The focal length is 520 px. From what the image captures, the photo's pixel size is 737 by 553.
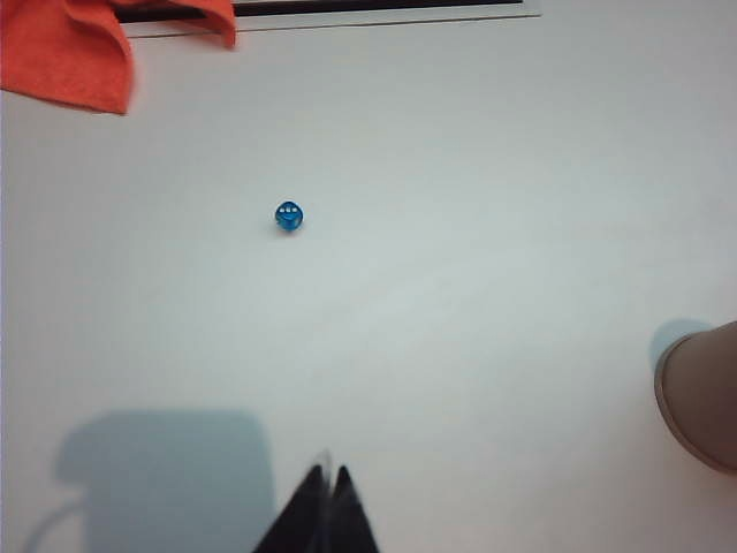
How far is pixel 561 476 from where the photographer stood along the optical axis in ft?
0.80

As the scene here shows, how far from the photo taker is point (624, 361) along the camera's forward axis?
0.27 metres

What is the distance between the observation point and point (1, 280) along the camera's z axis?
26.0cm

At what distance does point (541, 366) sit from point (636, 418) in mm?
51

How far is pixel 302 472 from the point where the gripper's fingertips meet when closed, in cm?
14.9

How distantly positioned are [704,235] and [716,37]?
0.642 feet

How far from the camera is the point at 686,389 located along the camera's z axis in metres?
0.25

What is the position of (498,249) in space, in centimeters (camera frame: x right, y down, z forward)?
(6.8, -1.6, 29.8)

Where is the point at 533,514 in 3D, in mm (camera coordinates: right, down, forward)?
(70, 106, 236)

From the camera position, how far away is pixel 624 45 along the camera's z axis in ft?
1.27

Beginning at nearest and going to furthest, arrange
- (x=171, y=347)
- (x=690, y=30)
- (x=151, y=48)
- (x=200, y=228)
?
(x=171, y=347) → (x=200, y=228) → (x=151, y=48) → (x=690, y=30)

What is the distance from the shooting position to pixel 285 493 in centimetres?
22.9

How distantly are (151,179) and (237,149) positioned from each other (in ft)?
0.17

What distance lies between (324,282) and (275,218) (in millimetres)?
48

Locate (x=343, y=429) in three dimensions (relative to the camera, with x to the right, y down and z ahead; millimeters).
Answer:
(-16, 71, 244)

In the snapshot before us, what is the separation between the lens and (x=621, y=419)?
259mm

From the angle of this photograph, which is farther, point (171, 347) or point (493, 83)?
point (493, 83)

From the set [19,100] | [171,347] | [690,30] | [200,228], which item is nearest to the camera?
[171,347]

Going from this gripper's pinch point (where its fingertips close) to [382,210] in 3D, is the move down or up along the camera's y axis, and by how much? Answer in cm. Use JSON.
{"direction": "up", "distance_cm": 7.7}

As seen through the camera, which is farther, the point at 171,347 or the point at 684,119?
the point at 684,119

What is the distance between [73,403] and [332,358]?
0.387ft

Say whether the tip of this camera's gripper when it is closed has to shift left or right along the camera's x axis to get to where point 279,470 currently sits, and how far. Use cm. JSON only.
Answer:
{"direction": "left", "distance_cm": 3.5}

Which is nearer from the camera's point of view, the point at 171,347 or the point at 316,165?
the point at 171,347

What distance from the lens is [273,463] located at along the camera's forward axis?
0.23m

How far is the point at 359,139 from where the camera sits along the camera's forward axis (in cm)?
32.4

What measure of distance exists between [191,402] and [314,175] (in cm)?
14.4

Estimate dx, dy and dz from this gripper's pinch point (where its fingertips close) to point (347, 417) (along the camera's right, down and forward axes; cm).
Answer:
(-0.5, 2.8, 15.2)
